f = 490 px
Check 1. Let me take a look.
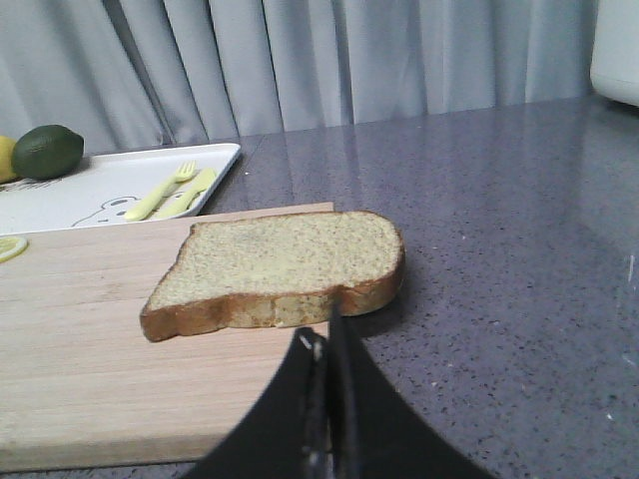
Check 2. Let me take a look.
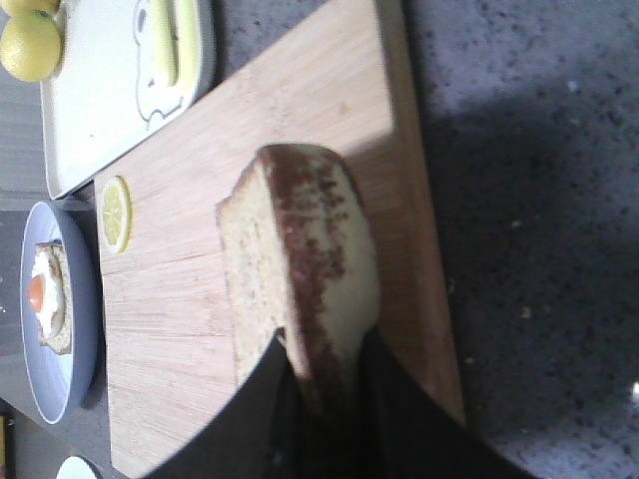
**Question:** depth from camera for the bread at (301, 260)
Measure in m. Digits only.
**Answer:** 0.089

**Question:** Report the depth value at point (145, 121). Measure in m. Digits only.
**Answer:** 0.369

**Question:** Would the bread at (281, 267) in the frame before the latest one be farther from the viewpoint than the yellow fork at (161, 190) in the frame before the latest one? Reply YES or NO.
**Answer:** NO

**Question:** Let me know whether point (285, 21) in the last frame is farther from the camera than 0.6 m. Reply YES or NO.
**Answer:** NO

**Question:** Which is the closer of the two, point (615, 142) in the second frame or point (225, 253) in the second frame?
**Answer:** point (615, 142) in the second frame

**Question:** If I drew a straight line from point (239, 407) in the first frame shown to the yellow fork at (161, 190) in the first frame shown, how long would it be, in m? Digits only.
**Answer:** 0.352

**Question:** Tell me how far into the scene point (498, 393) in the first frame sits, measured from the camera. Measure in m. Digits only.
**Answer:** 0.217

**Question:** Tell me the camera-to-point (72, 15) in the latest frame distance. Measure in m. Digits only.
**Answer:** 0.506

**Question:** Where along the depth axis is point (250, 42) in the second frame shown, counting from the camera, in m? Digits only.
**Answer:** 0.265

